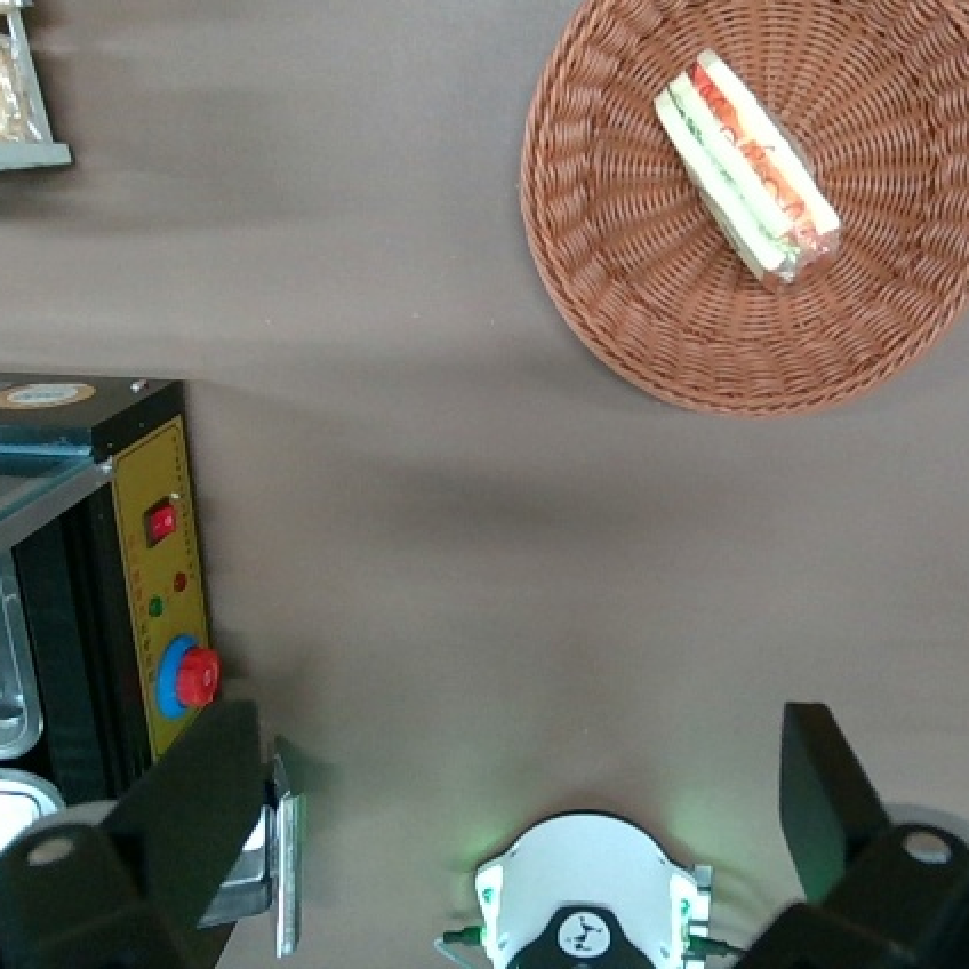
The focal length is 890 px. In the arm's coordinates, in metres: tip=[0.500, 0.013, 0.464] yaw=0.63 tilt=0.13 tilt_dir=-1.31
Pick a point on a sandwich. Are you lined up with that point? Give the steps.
Sandwich: pixel (746, 170)
Going straight down, the gripper lands at: (600, 330)
Error right in the image ≈ 0.082 m
Error up in the image ≈ 0.096 m
Image right, in the arm's axes = (cos(yaw), sin(yaw)) = (cos(0.63), sin(0.63)) = (0.808, 0.589)
Image up, in the arm's axes = (-sin(yaw), cos(yaw)) = (-0.589, 0.808)
Move = error right * image right + error up * image up = 0.082 * (0.808, 0.589) + 0.096 * (-0.589, 0.808) = (0.010, 0.126) m
Goal = tip + move = (0.500, 0.013) + (0.010, 0.126) = (0.510, 0.139) m
Length of the move = sqrt(0.010^2 + 0.126^2) = 0.126 m
Lined up (within 0.02 m)? 0.126 >= 0.02, so no
